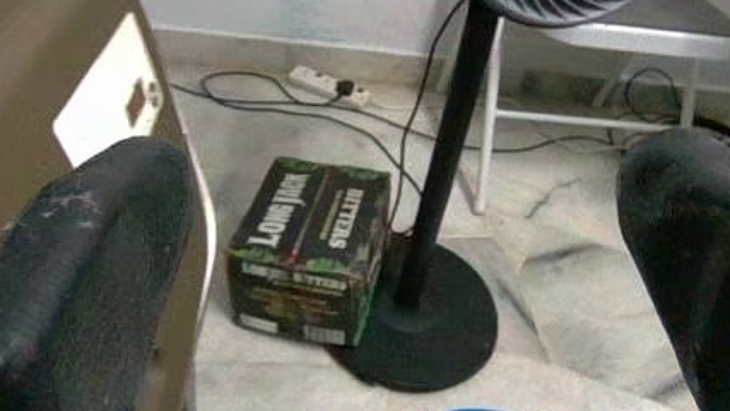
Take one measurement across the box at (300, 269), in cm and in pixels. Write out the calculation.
Physical size ~ 25.1 cm
Endpoints: (288, 334), (322, 164)
Apparent size = sqrt((322 - 288)**2 + (334 - 164)**2) = 173 px
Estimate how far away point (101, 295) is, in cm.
6.9
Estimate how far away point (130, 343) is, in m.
0.080
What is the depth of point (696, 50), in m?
1.121
